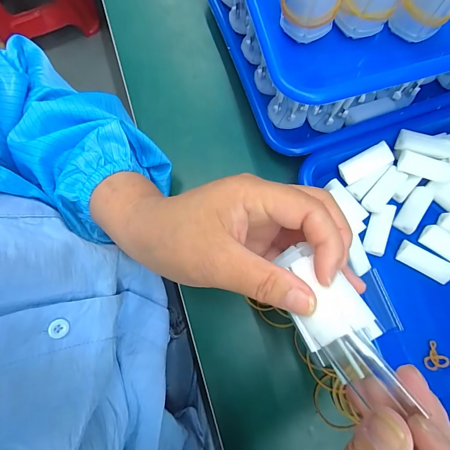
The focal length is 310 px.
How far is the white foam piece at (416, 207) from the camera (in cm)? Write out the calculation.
Edge pixels: (428, 185), (401, 231)
Actual span ≈ 4.9 cm
Apparent span = sqrt((428 - 401)^2 + (231 - 185)^2) = 53 px
Distance from the camera = focal length * actual span / apparent span = 310 * 4.9 / 53 = 28.7 cm
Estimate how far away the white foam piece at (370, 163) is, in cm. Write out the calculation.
Edge pixels: (341, 177), (391, 150)
Actual span ≈ 5.2 cm
Apparent span = sqrt((391 - 341)^2 + (177 - 150)^2) = 57 px
Distance from the camera = focal length * actual span / apparent span = 310 * 5.2 / 57 = 28.3 cm
